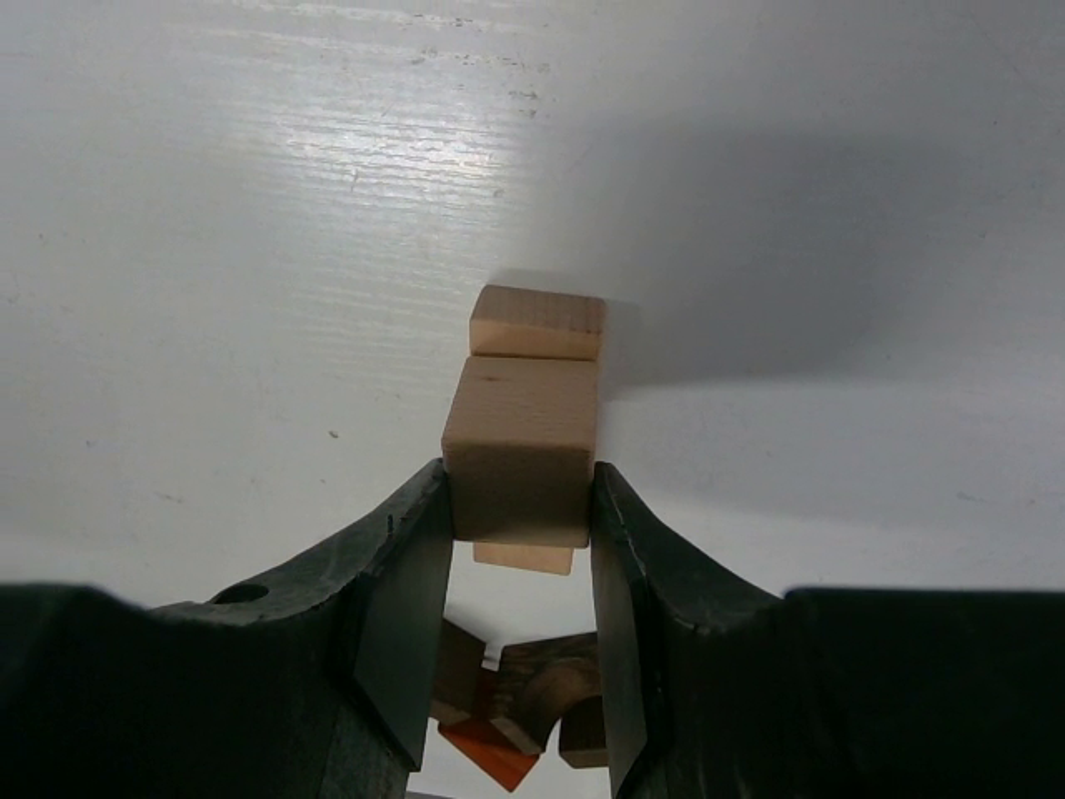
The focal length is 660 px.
1. real length of the small tan block @ x=516, y=323 in millimetres? Digits only.
29
2. What's the camera's distance to the small tan block @ x=516, y=323 in millimetres? Digits only.
144
